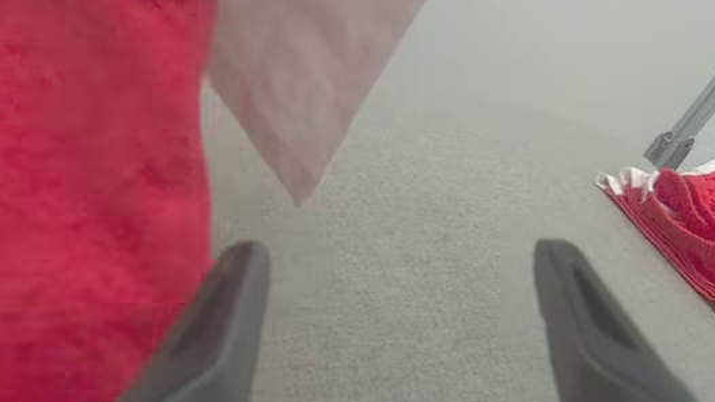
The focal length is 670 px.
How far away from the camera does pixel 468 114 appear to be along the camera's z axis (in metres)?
0.523

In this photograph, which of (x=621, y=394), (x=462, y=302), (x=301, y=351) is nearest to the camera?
(x=621, y=394)

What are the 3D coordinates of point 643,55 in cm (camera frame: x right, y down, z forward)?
(47.1, -24.1, 106.9)

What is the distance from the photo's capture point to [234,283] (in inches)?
3.81

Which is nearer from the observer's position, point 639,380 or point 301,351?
point 639,380

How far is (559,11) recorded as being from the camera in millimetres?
948

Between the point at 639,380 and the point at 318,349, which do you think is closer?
the point at 639,380

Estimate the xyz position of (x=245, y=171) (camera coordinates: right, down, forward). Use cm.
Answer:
(-5.2, -1.3, 31.8)

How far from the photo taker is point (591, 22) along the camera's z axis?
98.5cm

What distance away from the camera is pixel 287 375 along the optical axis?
9.31 inches

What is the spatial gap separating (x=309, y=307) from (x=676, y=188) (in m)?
0.336

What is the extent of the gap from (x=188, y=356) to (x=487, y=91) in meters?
0.963

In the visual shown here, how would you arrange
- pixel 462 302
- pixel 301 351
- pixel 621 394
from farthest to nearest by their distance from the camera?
pixel 462 302 > pixel 301 351 > pixel 621 394

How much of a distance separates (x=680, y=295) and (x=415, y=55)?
573 millimetres

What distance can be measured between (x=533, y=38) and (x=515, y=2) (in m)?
0.076

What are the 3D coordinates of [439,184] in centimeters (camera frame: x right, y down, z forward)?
(4.8, -1.0, 39.0)

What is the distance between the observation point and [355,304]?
278 mm

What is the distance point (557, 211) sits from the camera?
17.02 inches

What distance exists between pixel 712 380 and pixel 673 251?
118 millimetres

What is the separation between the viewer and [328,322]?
0.264m

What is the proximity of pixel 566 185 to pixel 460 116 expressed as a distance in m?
0.096

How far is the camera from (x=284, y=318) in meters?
0.256

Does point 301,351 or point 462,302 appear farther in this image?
point 462,302
